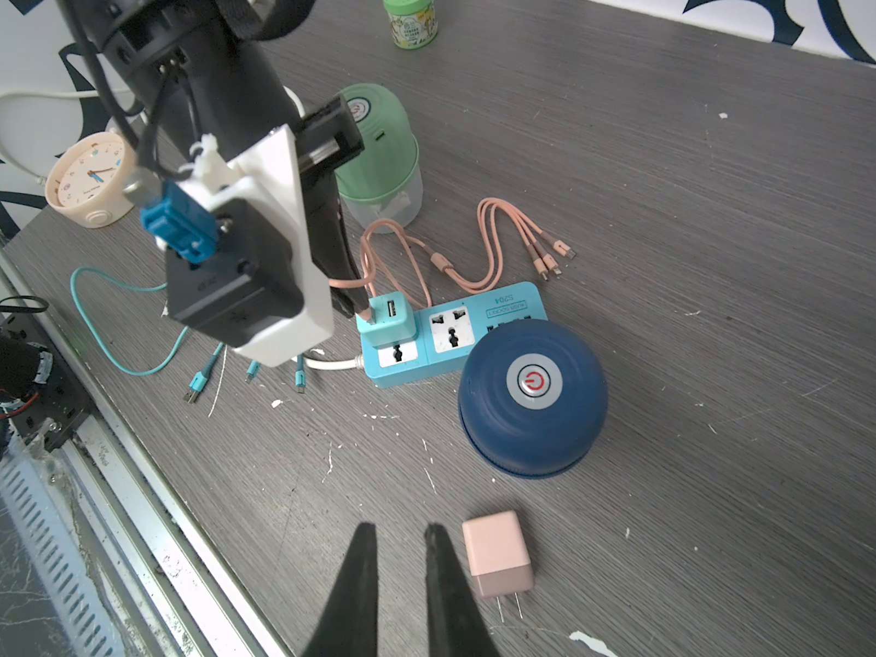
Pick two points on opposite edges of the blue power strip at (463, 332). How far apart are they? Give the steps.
Real size ~ 15.6 cm
Opposite edges: (364, 360), (544, 311)
Size in pixels = sqrt((544 - 364)**2 + (360 - 311)**2) = 187 px
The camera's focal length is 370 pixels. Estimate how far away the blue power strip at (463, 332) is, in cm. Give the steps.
Distance = focal length * real size / size in pixels = 370 * 15.6 / 187 = 30.9 cm
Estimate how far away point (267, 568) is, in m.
0.307
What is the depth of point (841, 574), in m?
0.232
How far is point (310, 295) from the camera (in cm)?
12.3
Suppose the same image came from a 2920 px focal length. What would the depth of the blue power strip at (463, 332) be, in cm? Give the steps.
Distance = focal length * real size / size in pixels = 2920 * 15.6 / 187 = 243.6 cm
